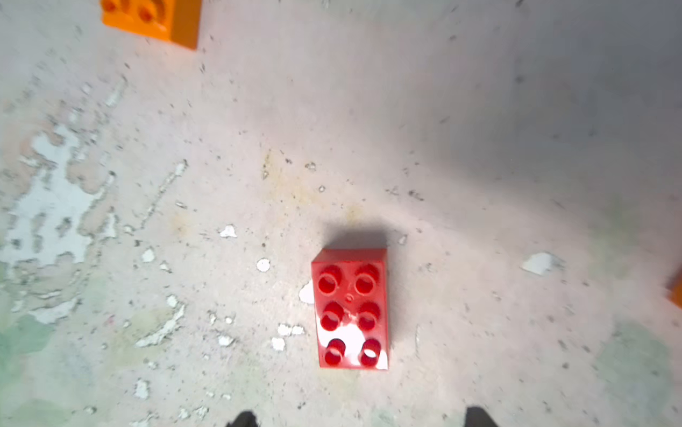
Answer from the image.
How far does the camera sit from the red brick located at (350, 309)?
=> 6.0 inches
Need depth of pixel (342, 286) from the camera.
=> 6.0 inches
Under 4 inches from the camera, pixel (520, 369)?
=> no
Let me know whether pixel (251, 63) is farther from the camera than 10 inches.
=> no
